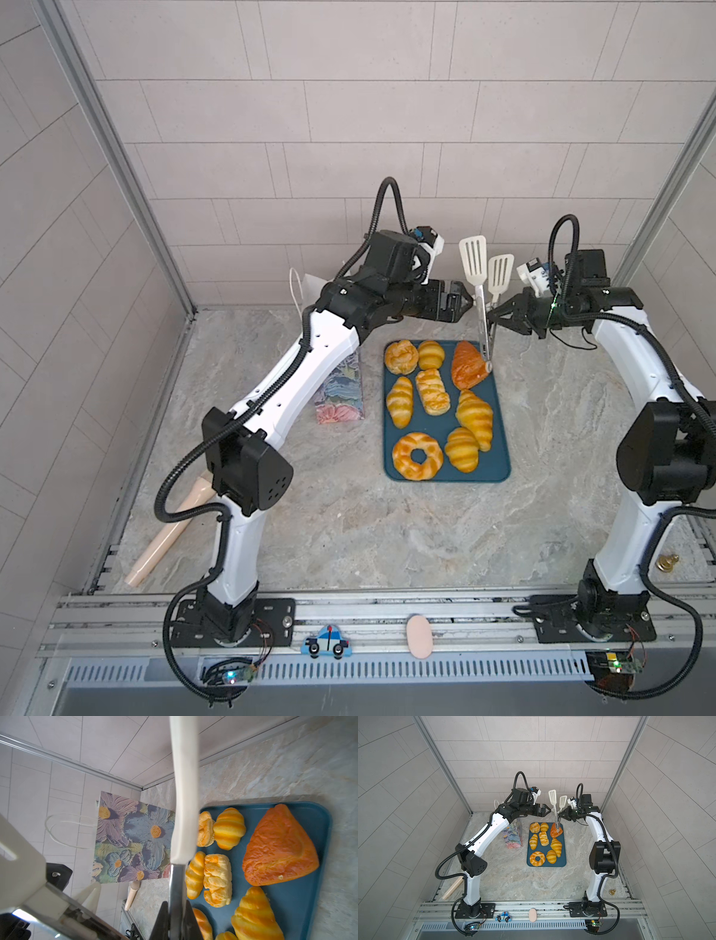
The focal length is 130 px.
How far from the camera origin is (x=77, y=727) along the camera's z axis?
392 millimetres

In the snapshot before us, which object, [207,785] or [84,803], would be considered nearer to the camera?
[207,785]

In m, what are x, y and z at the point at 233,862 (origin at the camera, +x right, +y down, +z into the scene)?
(0.145, 0.057, 0.299)

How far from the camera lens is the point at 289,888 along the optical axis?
0.22 m

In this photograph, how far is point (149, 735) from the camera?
0.38m

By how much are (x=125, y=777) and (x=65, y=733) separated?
31.3 cm

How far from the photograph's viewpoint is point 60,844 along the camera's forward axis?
656 millimetres

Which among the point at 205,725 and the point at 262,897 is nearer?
the point at 262,897

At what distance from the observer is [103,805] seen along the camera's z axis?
0.30 metres

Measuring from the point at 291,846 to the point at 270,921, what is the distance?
12.4 cm

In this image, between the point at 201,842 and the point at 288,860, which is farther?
the point at 201,842

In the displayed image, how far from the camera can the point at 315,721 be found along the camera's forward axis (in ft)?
0.72

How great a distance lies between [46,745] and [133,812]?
0.55 meters

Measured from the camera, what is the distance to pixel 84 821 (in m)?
0.70

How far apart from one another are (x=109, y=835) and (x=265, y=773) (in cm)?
37.6

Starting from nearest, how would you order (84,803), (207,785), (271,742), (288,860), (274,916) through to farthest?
(288,860)
(274,916)
(271,742)
(207,785)
(84,803)

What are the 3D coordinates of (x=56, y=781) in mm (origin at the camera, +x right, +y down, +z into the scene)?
(-568, -258, 615)

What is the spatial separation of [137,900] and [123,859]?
469mm

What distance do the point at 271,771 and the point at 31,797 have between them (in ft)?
2.99

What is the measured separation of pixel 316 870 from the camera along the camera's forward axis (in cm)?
19.6

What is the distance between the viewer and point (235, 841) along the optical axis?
0.28m

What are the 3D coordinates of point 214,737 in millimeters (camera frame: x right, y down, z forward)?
(115, -252, 339)

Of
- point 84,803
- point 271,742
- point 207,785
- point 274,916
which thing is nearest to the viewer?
point 274,916
